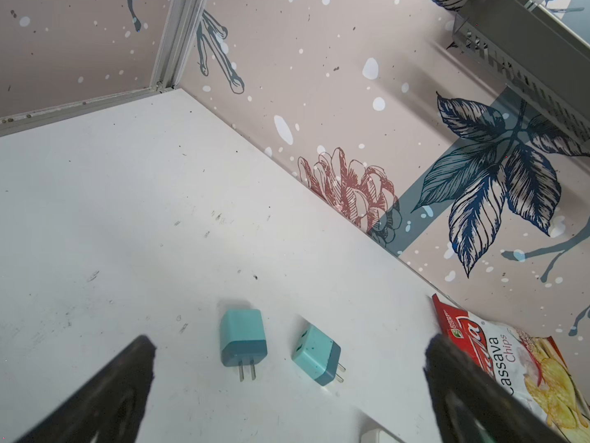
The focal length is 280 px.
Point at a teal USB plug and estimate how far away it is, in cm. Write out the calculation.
Position in the image: (244, 345)
Edge pixels: (220, 346), (266, 343)
Span in the image = sqrt((266 - 220)^2 + (346 - 343)^2) = 46 px
Physical span: about 4.6 cm
Distance = focal length * physical span / span in the image = 280 * 4.6 / 46 = 28.0 cm
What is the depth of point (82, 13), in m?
0.391
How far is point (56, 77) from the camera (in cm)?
41.3
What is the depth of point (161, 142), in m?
0.443
